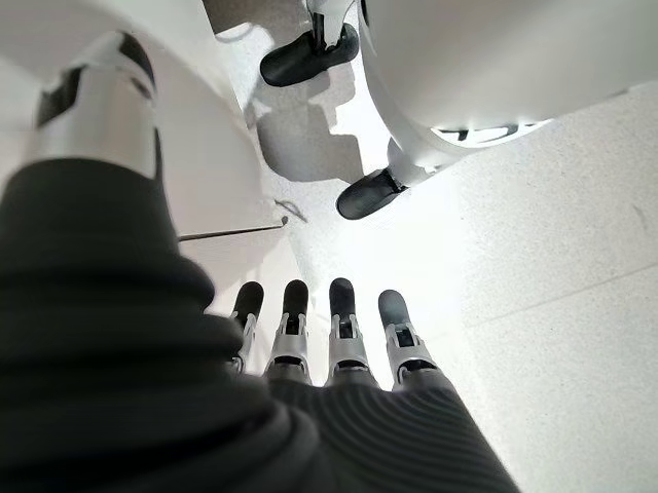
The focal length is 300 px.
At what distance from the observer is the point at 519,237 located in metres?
0.559

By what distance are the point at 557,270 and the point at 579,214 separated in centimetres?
11.1

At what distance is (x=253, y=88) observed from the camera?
0.556 m

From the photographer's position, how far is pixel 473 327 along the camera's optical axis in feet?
1.846

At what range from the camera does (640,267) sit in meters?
0.549

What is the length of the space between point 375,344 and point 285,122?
1.457ft

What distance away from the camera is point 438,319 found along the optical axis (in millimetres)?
563

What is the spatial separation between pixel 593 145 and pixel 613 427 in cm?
53.4

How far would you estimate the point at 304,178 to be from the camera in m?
0.557

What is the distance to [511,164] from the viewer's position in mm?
556

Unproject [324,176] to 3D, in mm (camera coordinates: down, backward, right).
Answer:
(-135, -558, 39)

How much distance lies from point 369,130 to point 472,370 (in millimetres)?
479

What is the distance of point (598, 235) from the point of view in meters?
0.553

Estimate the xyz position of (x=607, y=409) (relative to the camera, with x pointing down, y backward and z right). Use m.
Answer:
(0.301, -0.557, 0.572)

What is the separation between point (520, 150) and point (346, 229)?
347mm

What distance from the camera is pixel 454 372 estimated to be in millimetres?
564

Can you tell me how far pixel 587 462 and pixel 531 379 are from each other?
0.678ft

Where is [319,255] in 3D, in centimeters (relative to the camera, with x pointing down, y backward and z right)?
(1.0, -56.5, 3.0)
